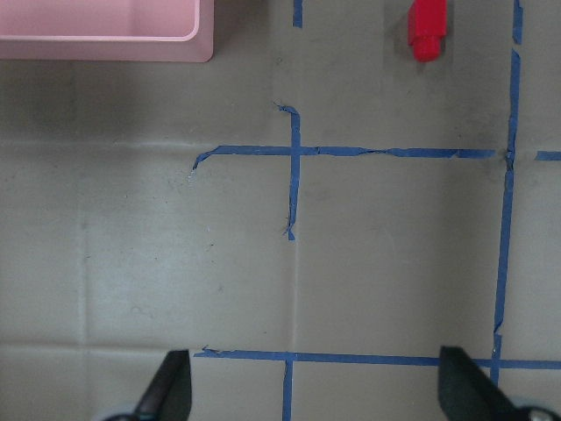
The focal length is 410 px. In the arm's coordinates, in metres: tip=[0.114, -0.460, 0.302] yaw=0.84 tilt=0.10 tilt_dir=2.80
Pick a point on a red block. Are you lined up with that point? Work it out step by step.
Red block: pixel (429, 41)
Going straight down, the gripper lands at: (304, 255)
Error right in the picture ≈ 0.133 m
Error up in the picture ≈ 0.223 m
Picture right, in the arm's axes = (cos(yaw), sin(yaw)) = (cos(0.84), sin(0.84)) = (0.667, 0.745)
Picture up, in the arm's axes = (-sin(yaw), cos(yaw)) = (-0.745, 0.667)
Move = error right × picture right + error up × picture up = 0.133 × (0.667, 0.745) + 0.223 × (-0.745, 0.667) = (-0.077, 0.248) m
New position = tip + move = (0.114, -0.460) + (-0.077, 0.248) = (0.037, -0.212) m
Distance to move = √((-0.077)² + 0.248²) = 0.260 m
Lined up (within 0.02 m)? 0.260 ≥ 0.02, so no
